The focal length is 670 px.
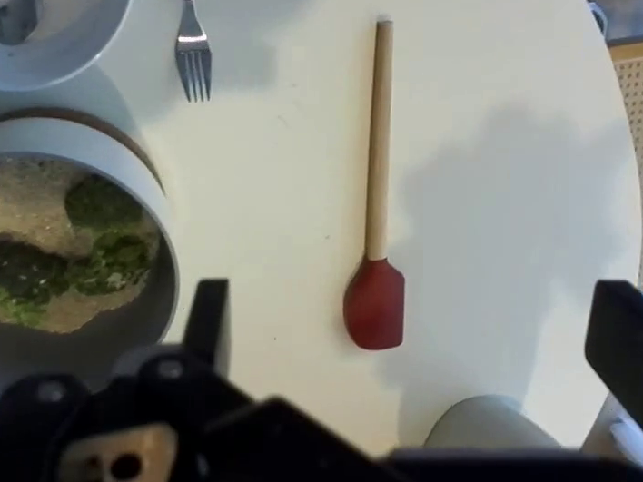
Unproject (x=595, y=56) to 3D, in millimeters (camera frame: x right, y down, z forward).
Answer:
(243, -165, 607)

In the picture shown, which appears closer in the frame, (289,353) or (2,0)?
(2,0)

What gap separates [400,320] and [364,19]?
0.290 m

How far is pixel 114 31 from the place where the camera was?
44.8 cm

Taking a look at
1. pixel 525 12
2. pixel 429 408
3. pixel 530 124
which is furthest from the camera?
pixel 429 408

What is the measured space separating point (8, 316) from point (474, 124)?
0.434 meters

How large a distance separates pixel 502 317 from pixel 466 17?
12.37 inches

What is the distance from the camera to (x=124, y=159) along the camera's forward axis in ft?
1.536

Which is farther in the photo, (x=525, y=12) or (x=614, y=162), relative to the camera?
(x=614, y=162)

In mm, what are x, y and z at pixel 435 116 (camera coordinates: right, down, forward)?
(100, -111, 596)

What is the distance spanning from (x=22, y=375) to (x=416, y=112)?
0.391 metres

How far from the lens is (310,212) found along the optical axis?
1.984 feet

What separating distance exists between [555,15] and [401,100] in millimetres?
149

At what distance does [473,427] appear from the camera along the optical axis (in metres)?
0.712

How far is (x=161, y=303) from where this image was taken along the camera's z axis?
19.96 inches

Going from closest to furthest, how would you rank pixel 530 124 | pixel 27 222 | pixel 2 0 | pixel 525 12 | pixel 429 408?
pixel 2 0, pixel 27 222, pixel 525 12, pixel 530 124, pixel 429 408

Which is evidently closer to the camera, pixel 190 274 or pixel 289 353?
pixel 190 274

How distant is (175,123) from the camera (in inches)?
21.21

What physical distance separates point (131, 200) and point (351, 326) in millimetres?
258

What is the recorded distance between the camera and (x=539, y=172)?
2.123 feet

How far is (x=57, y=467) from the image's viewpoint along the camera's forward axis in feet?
0.299

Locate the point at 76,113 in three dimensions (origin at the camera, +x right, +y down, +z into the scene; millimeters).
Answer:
(-193, -100, 513)

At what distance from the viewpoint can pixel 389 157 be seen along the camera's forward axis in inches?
23.67
